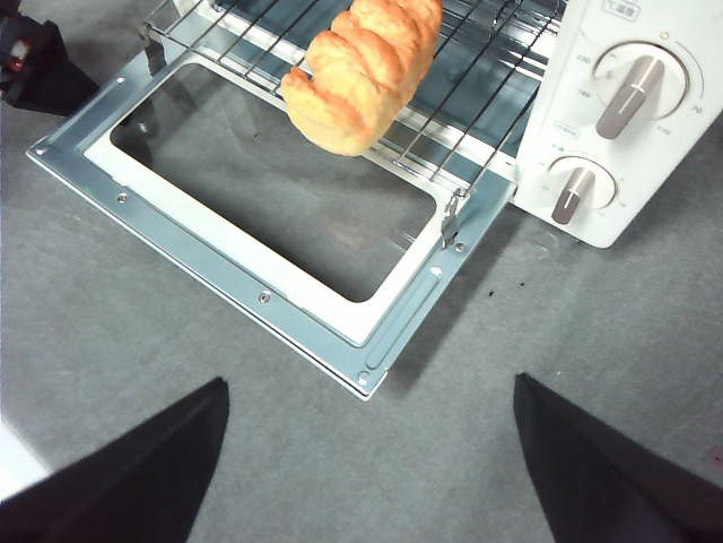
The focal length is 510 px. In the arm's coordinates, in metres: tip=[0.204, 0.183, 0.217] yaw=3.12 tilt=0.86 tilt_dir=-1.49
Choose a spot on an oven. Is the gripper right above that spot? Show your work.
Oven: at (556, 108)
Going straight down, the gripper lands at: (405, 477)
Offset right in the picture ≈ 0.080 m
Offset up in the picture ≈ 0.153 m
Picture right, in the arm's axes = (cos(yaw), sin(yaw)) = (cos(3.12), sin(3.12)) = (-1.000, 0.022)
Picture up, in the arm's axes = (-sin(yaw), cos(yaw)) = (-0.022, -1.000)
Move = offset right × picture right + offset up × picture up = 0.080 × (-1.000, 0.022) + 0.153 × (-0.022, -1.000) = (-0.083, -0.151) m
Target = tip + move = (0.204, 0.183) + (-0.083, -0.151) = (0.121, 0.032) m
Length of the move = √((-0.083)² + (-0.151)²) = 0.172 m
Lined up (within 0.02 m)? 0.172 ≥ 0.02, so no
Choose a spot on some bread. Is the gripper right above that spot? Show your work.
Bread: at (369, 62)
Going straight down, the gripper lands at: (405, 477)
Offset right in the picture ≈ -0.010 m
Offset up in the picture ≈ 0.185 m
Picture right, in the arm's axes = (cos(yaw), sin(yaw)) = (cos(3.12), sin(3.12)) = (-1.000, 0.022)
Picture up, in the arm's axes = (-sin(yaw), cos(yaw)) = (-0.022, -1.000)
Move = offset right × picture right + offset up × picture up = -0.010 × (-1.000, 0.022) + 0.185 × (-0.022, -1.000) = (0.006, -0.185) m
Target = tip + move = (0.204, 0.183) + (0.006, -0.185) = (0.210, -0.002) m
Length of the move = √(0.006² + (-0.185)²) = 0.185 m
Lined up (within 0.02 m)? 0.185 ≥ 0.02, so no
